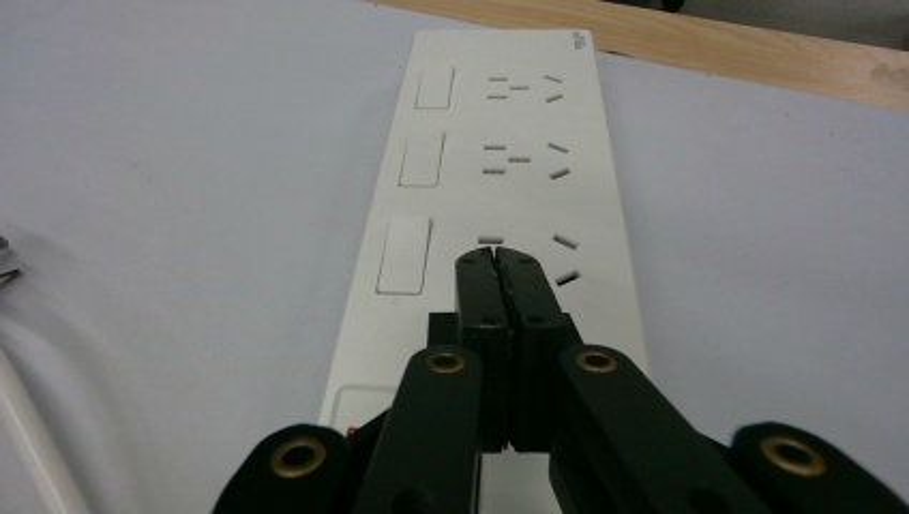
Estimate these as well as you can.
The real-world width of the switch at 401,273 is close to 0.013 m.
